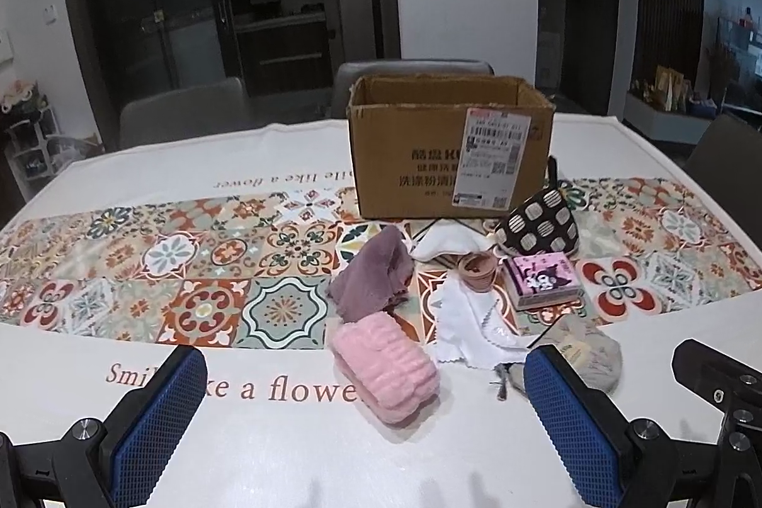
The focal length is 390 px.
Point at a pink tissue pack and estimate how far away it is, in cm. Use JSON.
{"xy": [543, 280], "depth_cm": 34.3}
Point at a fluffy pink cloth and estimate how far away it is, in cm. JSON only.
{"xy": [388, 367], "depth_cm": 26.5}
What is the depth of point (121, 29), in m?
1.43
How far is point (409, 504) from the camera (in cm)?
22.1
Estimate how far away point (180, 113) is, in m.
0.83
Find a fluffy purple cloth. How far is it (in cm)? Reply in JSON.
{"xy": [381, 268], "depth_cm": 36.8}
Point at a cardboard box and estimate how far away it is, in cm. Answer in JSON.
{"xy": [406, 123], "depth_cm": 40.6}
